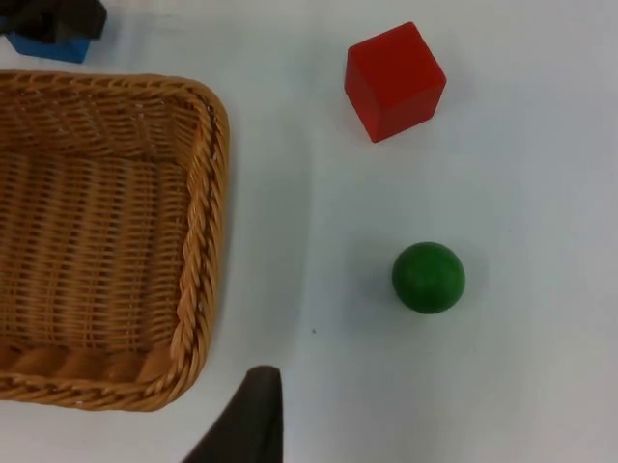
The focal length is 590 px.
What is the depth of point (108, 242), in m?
0.38
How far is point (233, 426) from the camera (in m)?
0.09
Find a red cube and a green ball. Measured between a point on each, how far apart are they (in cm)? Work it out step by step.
Red cube: at (395, 80), depth: about 37.6 cm
Green ball: at (429, 278), depth: about 34.5 cm
Offset across the image: about 12.6 cm
Depth offset = 37.6 - 34.5 = 3.1 cm
Distance = sqrt(offset across the image^2 + depth offset^2) = sqrt(12.6^2 + 3.1^2) = 13.0 cm
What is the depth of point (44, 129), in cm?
38.5
